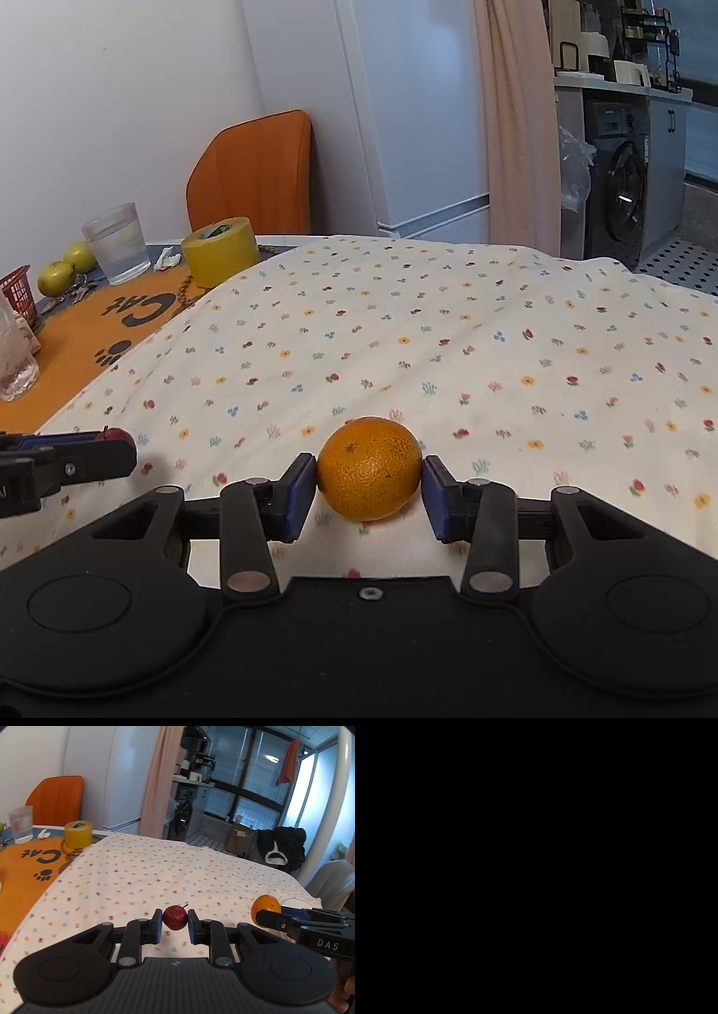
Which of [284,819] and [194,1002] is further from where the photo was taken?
[284,819]

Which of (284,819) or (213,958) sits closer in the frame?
(213,958)

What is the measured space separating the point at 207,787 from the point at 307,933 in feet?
8.399

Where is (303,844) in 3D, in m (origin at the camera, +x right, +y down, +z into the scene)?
(1.051, -0.247, 1.052)

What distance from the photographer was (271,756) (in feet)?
5.946

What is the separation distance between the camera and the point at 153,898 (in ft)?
0.922

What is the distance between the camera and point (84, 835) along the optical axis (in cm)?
36.2

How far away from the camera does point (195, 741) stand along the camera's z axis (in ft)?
6.885

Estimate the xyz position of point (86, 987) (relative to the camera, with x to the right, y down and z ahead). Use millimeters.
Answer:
(-31, 39, 41)

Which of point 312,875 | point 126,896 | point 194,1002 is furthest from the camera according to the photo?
point 312,875

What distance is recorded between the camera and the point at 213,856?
478 mm

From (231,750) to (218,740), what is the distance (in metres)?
0.315

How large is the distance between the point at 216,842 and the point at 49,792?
245.8 cm

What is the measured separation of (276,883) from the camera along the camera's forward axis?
1.440 ft

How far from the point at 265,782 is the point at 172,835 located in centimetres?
184.7

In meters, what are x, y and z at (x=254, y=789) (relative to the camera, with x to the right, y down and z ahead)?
(1.274, -1.384, 2.231)

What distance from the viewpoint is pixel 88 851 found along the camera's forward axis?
332 mm

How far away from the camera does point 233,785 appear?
7.720ft

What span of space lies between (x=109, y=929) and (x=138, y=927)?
1.8 cm

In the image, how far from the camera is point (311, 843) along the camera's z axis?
101.7 centimetres

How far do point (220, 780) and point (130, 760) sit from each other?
85.22 inches

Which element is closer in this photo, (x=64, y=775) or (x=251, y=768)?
(x=64, y=775)

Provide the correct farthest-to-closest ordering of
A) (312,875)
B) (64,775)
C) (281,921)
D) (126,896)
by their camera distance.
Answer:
(312,875) → (64,775) → (126,896) → (281,921)
